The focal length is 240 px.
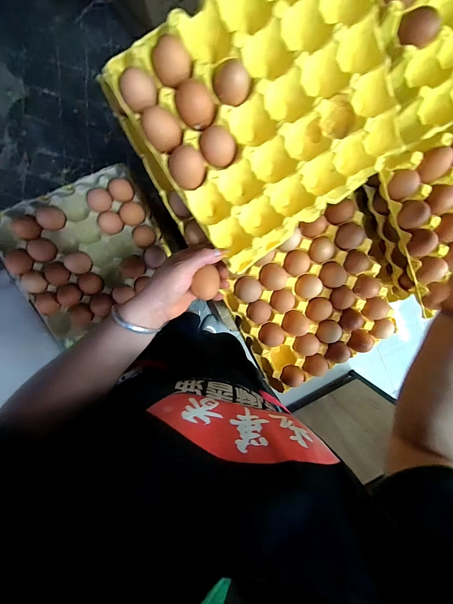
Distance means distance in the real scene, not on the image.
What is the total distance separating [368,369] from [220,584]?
1524mm

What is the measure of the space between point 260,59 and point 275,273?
10.97 inches

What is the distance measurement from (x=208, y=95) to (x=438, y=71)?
303 millimetres

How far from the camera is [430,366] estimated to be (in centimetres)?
31.6

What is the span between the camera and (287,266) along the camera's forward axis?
1.378 feet

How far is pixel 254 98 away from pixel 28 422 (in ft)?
1.438

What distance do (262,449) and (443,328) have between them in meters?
0.274

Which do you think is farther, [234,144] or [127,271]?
[127,271]

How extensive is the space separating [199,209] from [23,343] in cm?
157.4

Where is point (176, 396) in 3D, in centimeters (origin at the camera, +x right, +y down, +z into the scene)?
(-5.2, 9.8, 24.9)

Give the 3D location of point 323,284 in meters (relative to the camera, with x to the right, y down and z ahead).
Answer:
(0.178, -0.032, 0.437)

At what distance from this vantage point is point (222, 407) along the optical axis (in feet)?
0.818

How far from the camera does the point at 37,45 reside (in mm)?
1225

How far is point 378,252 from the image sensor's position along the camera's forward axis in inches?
19.33

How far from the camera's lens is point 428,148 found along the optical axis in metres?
0.351

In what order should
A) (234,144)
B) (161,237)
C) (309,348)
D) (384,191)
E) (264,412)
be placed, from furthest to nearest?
(161,237)
(309,348)
(384,191)
(234,144)
(264,412)

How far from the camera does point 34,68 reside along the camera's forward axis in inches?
48.03

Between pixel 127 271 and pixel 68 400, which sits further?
pixel 127 271

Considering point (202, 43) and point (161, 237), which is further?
point (161, 237)

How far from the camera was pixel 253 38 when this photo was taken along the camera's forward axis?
0.898 feet

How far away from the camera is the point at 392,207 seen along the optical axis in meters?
0.369

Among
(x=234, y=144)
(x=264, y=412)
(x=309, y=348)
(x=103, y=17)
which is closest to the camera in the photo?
(x=264, y=412)

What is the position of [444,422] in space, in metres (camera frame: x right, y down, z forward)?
(0.273, 0.150, 0.299)
